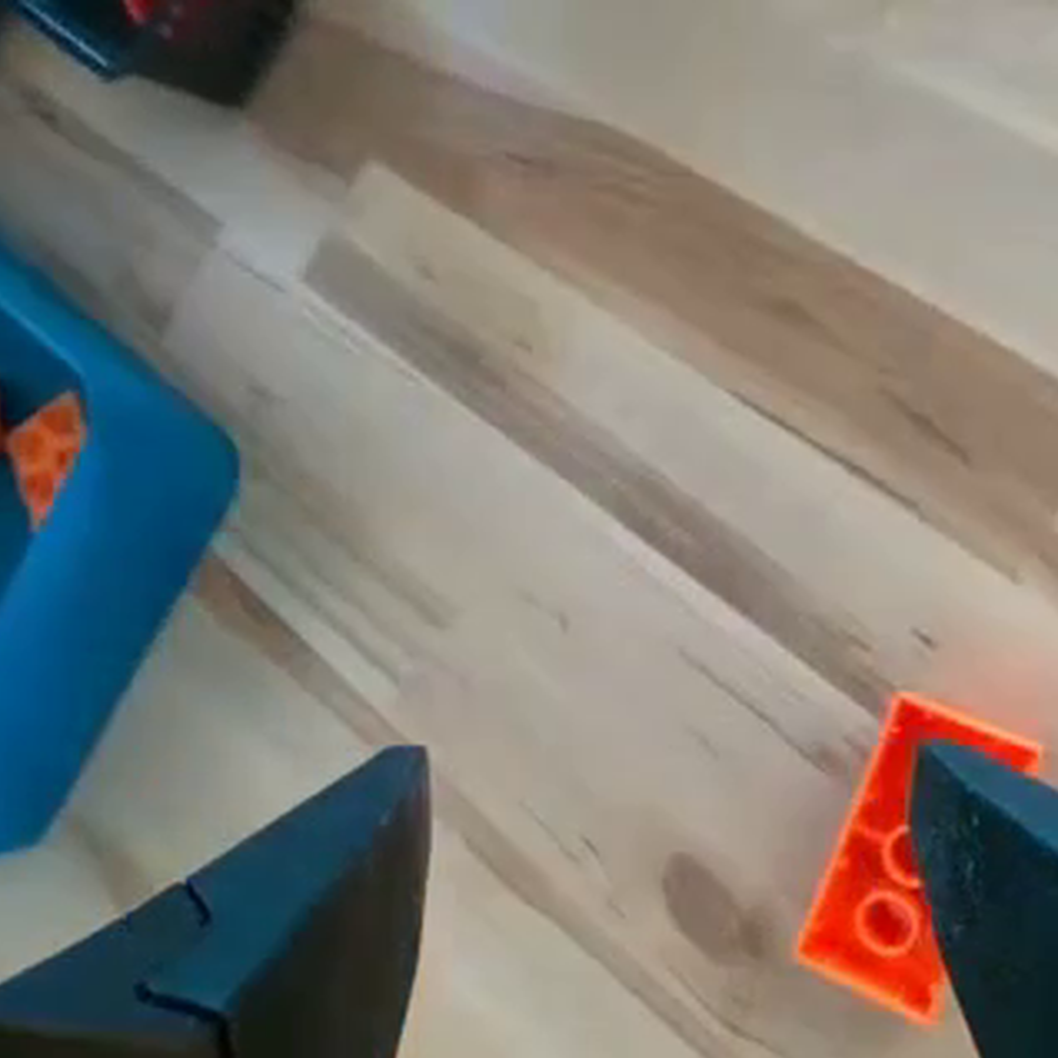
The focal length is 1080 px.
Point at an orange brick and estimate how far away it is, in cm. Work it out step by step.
Position in the image: (44, 444)
Opposite edges: (20, 489), (69, 395)
Apparent span = sqrt((69 - 20)^2 + (489 - 395)^2) = 106 px
True span: about 3.5 cm
Distance from the camera = focal length * true span / apparent span = 1080 * 3.5 / 106 = 35.7 cm
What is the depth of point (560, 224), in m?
0.30
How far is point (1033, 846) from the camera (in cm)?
8.2
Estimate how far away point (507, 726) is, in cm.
29.9
